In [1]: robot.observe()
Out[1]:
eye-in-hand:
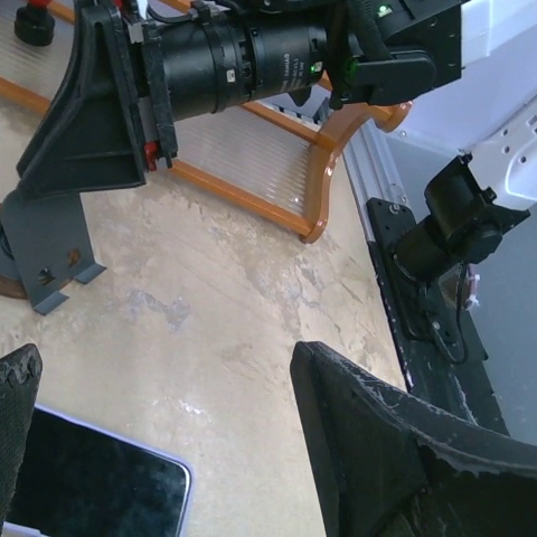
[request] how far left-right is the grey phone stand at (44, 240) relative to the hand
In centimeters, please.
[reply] 10.6 cm left.
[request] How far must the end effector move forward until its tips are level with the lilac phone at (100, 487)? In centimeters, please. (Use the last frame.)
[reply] 2.8 cm.
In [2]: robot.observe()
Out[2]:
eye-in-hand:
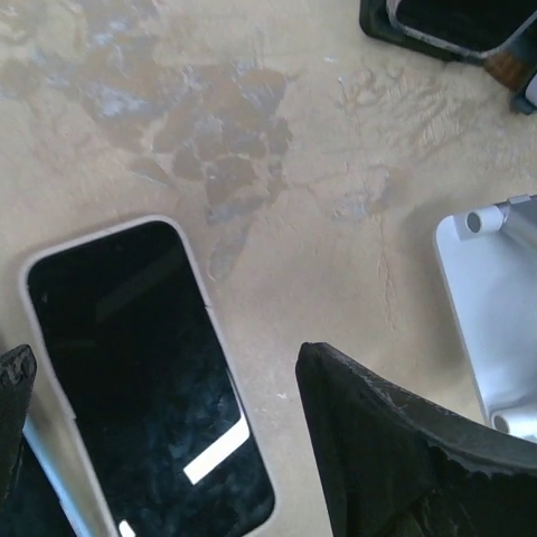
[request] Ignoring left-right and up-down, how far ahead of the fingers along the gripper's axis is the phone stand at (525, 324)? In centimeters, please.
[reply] 4.7 cm.
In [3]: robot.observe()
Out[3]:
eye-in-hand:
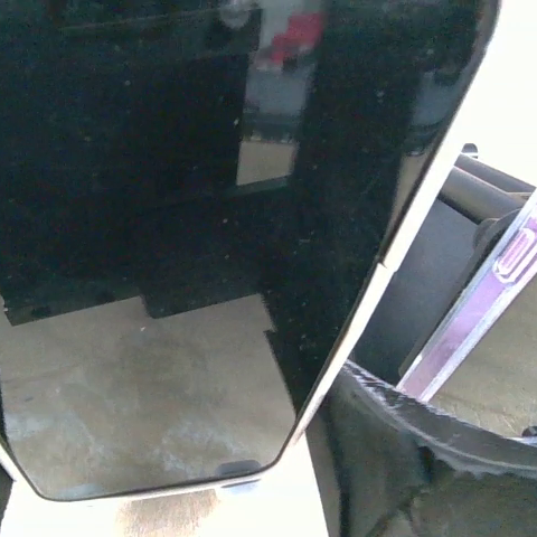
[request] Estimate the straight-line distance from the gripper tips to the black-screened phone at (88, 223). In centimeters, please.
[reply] 8.9 cm.
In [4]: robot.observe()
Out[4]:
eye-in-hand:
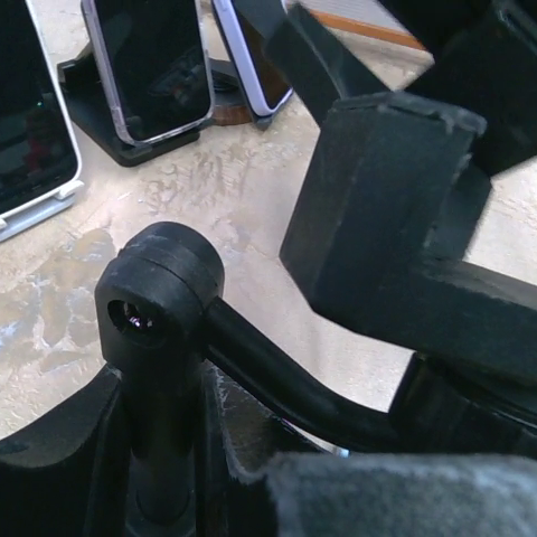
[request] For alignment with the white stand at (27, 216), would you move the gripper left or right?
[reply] Left.
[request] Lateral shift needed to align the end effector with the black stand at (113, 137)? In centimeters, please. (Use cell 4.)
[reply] 5.3 cm left.
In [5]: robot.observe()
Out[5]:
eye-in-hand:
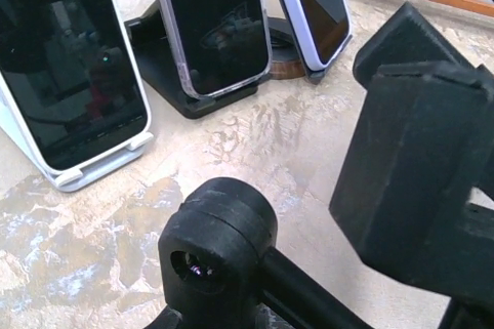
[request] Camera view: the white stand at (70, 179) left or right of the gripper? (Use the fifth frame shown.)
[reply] Left.
